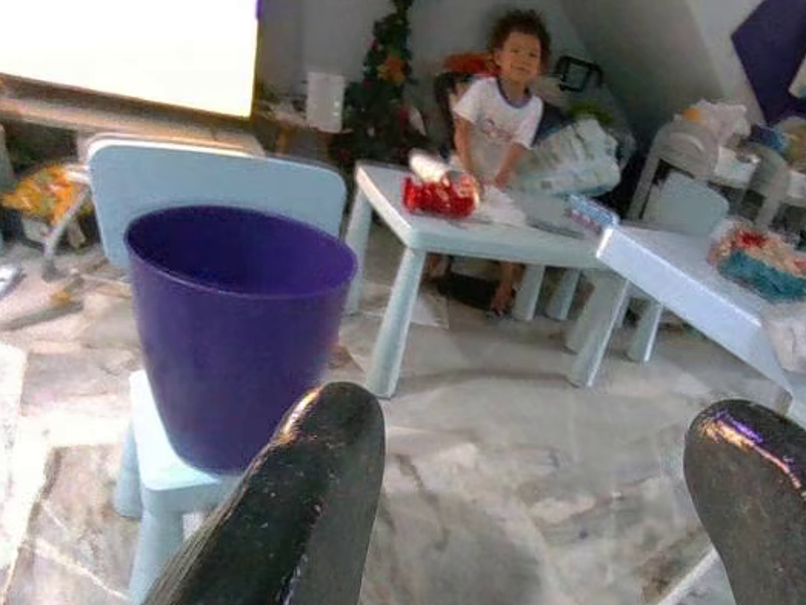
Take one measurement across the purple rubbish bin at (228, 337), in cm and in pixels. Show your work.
Real size ≈ 23.9 cm
Opposite edges: (144, 347), (339, 324)
Size in pixels = √((339 - 144)² + (347 - 324)²) = 196 px
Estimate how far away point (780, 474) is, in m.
0.074
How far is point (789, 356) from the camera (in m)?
0.545
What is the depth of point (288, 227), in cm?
90.5
